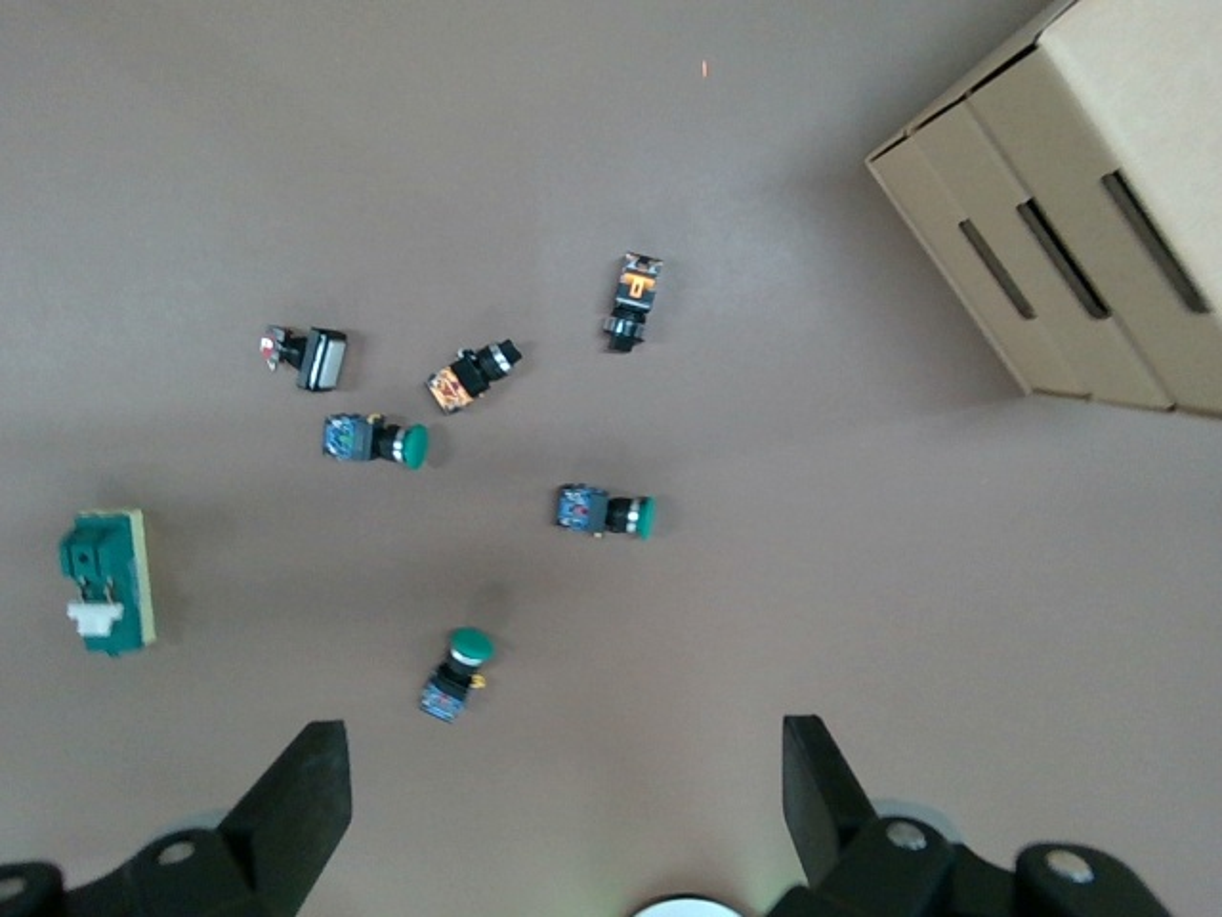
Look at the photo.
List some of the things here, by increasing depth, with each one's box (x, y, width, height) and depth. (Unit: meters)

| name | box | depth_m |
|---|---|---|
| beige drawer cabinet | [869, 0, 353, 415] | 0.398 |
| green terminal block | [59, 510, 96, 147] | 0.600 |

